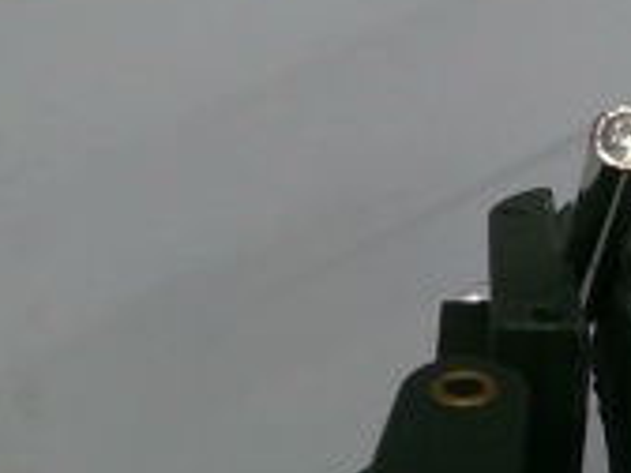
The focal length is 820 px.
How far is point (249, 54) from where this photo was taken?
0.26m

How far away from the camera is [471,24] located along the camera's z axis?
0.799 feet

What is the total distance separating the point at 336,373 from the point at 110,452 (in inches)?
2.17

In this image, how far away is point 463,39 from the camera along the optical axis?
0.24 m

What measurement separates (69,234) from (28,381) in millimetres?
41

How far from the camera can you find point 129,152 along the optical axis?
0.25 m

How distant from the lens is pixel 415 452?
6.4 cm

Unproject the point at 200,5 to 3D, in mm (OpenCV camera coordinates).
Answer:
(-35, -73, 270)

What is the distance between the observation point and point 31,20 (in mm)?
281

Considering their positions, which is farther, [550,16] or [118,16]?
[118,16]

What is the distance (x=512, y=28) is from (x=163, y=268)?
0.400ft

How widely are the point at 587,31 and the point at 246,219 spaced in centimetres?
11.4

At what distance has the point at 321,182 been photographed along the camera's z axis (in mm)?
229

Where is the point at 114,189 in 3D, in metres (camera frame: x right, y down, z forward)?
(-0.054, -0.013, 0.243)

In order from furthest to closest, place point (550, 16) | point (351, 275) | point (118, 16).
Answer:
point (118, 16) > point (550, 16) > point (351, 275)

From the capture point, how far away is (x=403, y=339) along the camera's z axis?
7.98 inches

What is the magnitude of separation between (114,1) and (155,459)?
149 mm

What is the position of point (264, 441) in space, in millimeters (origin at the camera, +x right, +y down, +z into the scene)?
(-11, 48, 200)

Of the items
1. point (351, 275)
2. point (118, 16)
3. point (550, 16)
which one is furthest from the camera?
point (118, 16)

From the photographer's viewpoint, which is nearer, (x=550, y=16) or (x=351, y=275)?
(x=351, y=275)

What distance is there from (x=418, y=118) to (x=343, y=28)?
42 millimetres

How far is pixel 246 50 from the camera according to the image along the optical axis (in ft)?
0.84
